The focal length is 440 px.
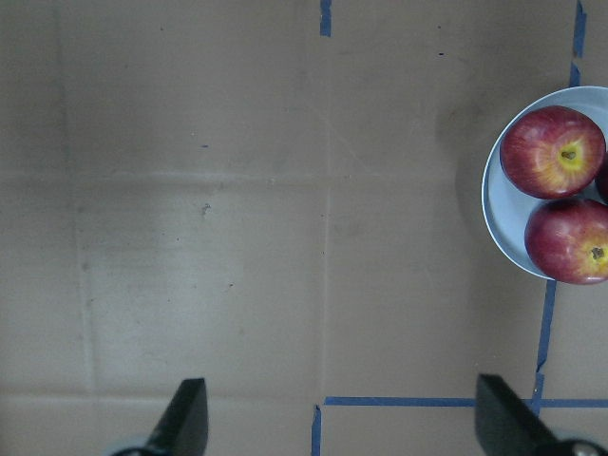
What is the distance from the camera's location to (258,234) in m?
0.44

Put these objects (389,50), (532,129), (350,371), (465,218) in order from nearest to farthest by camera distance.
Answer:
(532,129)
(389,50)
(465,218)
(350,371)

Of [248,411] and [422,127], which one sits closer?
[422,127]

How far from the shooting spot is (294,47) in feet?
1.33

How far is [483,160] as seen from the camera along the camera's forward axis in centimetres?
42.5

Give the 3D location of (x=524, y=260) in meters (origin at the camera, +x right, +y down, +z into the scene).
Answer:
(0.210, 0.035, 0.428)

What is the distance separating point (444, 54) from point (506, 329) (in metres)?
0.28

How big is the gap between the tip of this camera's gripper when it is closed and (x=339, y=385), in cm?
32.7

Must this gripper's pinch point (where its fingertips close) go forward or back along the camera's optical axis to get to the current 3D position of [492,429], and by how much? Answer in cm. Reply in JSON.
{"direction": "back", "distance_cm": 2.7}

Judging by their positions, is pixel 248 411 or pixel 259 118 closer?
pixel 259 118

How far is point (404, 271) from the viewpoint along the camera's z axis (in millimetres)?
445

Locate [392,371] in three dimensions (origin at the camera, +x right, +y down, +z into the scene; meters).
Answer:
(0.088, 0.155, 0.464)

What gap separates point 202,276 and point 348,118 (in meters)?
0.21

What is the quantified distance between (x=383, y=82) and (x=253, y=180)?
0.15 m

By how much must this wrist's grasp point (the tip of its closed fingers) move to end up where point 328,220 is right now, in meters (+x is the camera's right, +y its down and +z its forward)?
(0.007, -0.064, 0.276)

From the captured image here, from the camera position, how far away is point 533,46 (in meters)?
0.41

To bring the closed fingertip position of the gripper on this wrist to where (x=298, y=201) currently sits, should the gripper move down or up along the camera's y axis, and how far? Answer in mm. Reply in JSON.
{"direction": "up", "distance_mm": 83}

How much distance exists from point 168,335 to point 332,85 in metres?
0.30

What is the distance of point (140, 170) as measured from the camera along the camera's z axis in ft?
1.40

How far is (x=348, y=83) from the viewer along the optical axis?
16.22 inches

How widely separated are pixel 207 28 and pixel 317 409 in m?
0.40

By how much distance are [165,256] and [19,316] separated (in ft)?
0.56

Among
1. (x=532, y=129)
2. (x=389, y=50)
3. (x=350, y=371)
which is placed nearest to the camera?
(x=532, y=129)

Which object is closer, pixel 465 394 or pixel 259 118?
pixel 259 118

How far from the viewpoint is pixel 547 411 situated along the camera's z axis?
473 mm

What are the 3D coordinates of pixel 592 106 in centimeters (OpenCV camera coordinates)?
(26.4, -11.0, 40.8)

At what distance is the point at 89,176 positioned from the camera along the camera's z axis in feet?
1.40
